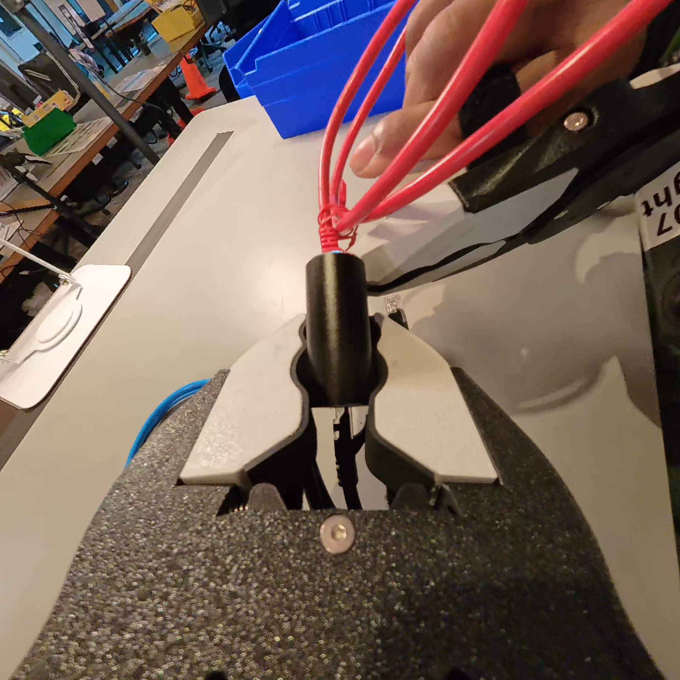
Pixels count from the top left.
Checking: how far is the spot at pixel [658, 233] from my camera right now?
0.130 metres
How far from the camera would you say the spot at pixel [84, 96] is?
1.807 metres
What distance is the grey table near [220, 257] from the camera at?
0.375 metres
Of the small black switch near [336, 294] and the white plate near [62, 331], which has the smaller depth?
the small black switch
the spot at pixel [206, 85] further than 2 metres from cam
yes
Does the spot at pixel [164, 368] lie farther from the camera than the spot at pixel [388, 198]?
yes
